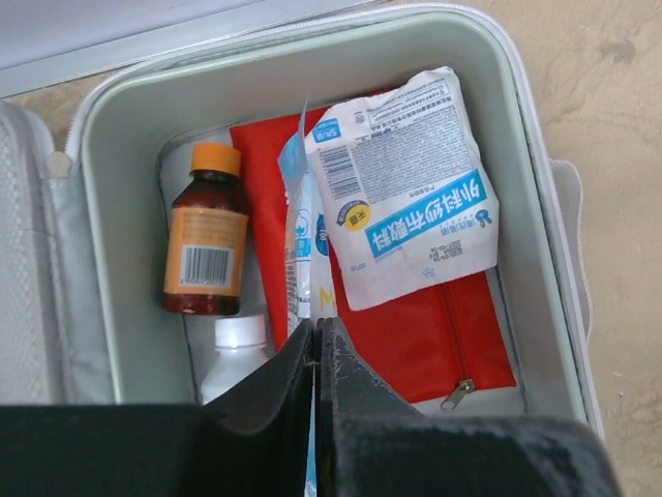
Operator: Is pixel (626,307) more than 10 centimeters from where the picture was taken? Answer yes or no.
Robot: Yes
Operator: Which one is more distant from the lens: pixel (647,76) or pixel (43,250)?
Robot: Pixel (647,76)
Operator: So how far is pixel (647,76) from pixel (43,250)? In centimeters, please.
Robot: 36.2 centimeters
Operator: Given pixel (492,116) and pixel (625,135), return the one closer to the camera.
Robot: Pixel (492,116)
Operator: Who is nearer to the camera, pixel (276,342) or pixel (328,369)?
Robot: Pixel (328,369)
